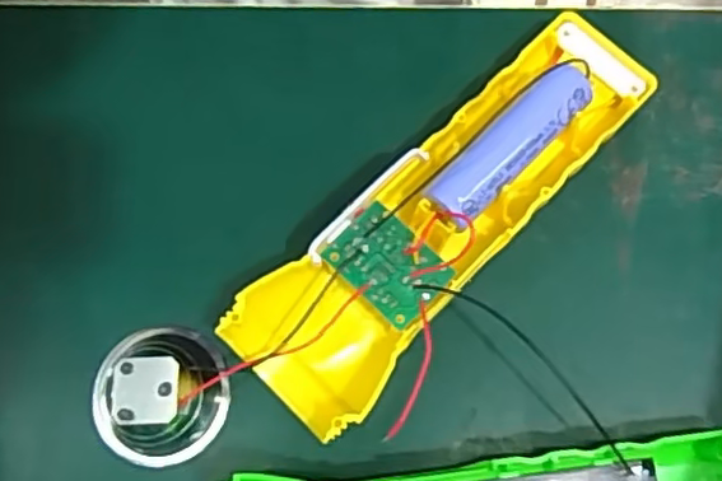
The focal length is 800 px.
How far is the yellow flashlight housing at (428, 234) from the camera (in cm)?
26.2
